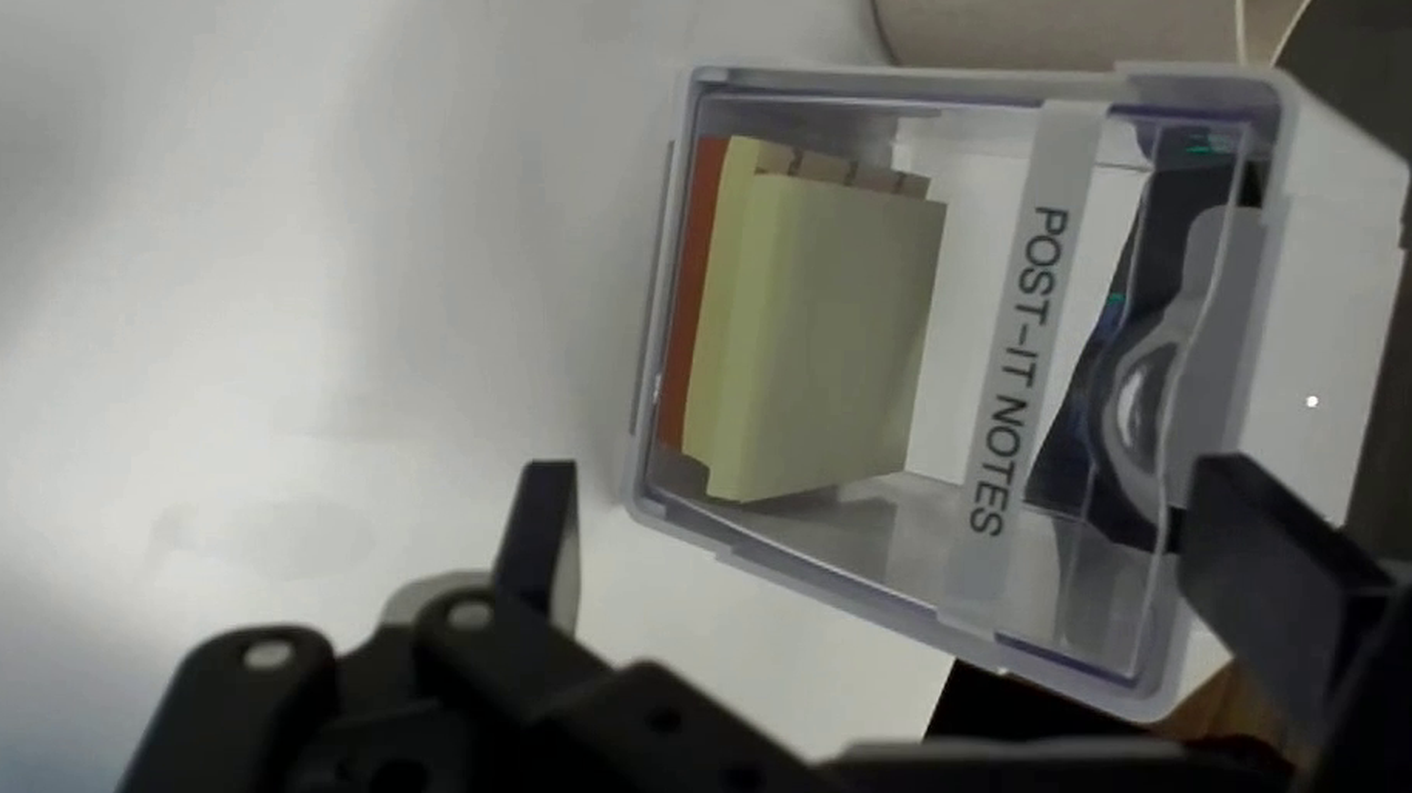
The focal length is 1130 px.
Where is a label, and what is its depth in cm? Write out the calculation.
Location: (1070, 119)
Edges: (966, 626), (1075, 103)
Size in the image = √((1075 − 966)² + (626 − 103)²) = 534 px
Real size ≈ 10.1 cm
Depth = focal length × real size ÷ size in the image = 1130 × 10.1 ÷ 534 = 21.4 cm
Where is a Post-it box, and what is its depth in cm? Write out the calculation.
Location: (1028, 281)
Edges: (968, 660), (1055, 74)
Size in the image = √((1055 − 968)² + (660 − 74)²) = 592 px
Real size ≈ 11.4 cm
Depth = focal length × real size ÷ size in the image = 1130 × 11.4 ÷ 592 = 21.8 cm
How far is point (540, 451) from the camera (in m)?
0.265
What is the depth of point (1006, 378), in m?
0.213
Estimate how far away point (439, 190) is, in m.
0.228
